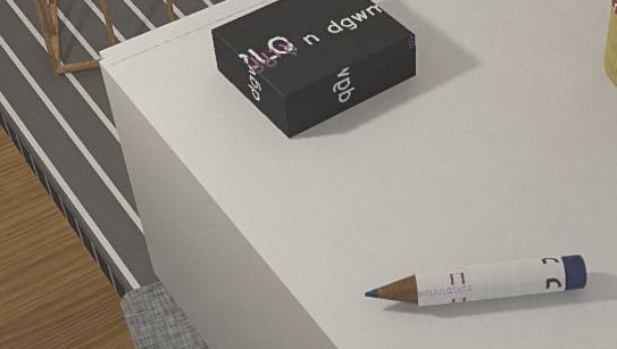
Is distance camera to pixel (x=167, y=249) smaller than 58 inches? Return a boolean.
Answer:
True
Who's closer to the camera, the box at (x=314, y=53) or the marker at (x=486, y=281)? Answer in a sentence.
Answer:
Of the two, the box at (x=314, y=53) and the marker at (x=486, y=281), the one nearest the camera is the marker.
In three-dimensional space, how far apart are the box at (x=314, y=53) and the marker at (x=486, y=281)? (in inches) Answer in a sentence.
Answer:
In the real scene, the box at (x=314, y=53) and the marker at (x=486, y=281) are separated by 6.5 inches, point to point.
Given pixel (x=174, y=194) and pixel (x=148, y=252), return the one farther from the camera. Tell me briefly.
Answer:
For pixel (x=174, y=194) versus pixel (x=148, y=252), the deeper object is pixel (x=148, y=252).
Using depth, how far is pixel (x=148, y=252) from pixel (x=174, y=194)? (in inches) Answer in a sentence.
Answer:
A straight line from pixel (x=148, y=252) to pixel (x=174, y=194) would be 6.6 inches long.
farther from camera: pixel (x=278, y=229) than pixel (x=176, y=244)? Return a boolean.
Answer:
False
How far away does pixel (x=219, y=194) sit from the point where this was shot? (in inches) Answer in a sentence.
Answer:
The estimated depth of pixel (x=219, y=194) from the camera is 22.0 inches.
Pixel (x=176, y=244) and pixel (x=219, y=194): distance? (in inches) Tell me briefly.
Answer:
Pixel (x=176, y=244) and pixel (x=219, y=194) are 4.8 inches apart.
